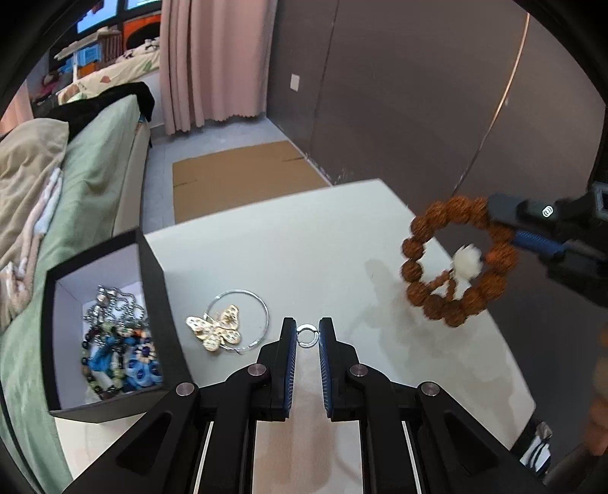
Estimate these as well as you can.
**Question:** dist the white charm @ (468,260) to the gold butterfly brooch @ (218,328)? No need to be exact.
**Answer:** 161 millimetres

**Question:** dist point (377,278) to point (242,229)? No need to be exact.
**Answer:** 131 millimetres

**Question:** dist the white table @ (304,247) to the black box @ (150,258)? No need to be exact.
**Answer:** 128 millimetres

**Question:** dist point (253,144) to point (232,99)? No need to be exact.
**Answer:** 397 millimetres

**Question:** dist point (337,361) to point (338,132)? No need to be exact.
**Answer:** 915 millimetres

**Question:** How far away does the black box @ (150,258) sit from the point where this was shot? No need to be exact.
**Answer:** 140 millimetres

